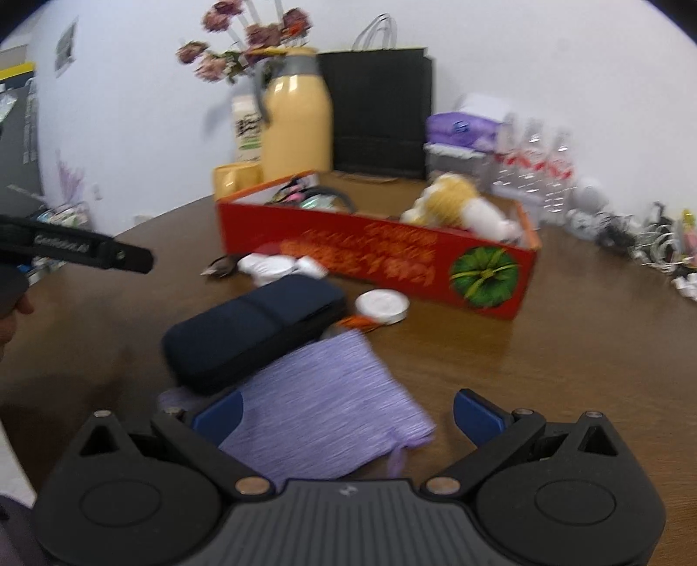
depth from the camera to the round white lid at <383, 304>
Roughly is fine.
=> approximately 27 cm
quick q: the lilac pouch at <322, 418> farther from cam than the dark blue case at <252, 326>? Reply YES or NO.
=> NO
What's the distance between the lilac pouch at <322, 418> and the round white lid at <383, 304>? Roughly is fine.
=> approximately 12 cm
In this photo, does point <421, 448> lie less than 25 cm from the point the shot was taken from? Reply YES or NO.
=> YES
